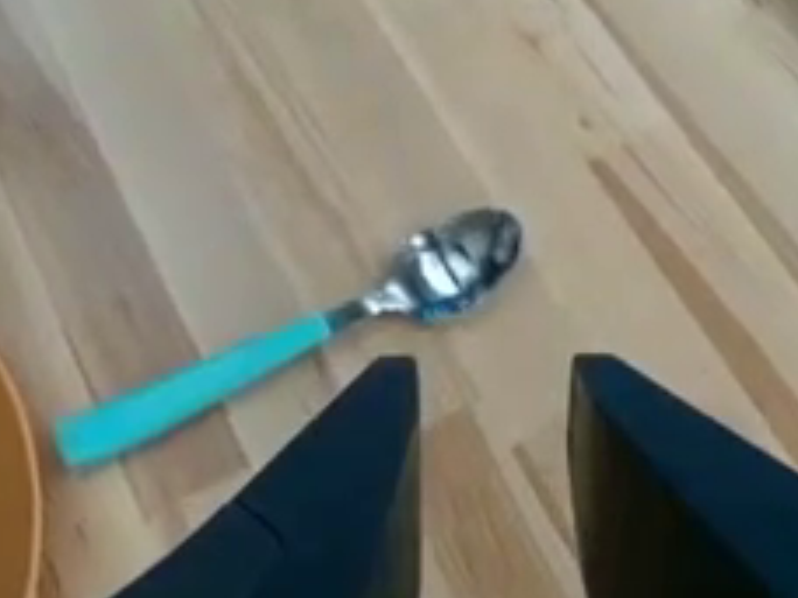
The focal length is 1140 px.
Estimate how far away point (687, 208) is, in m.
0.473
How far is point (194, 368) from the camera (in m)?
0.438
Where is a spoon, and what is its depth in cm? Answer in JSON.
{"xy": [453, 260], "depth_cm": 45.9}
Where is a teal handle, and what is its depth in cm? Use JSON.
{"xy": [124, 421], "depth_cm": 42.6}
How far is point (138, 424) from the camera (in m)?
0.426
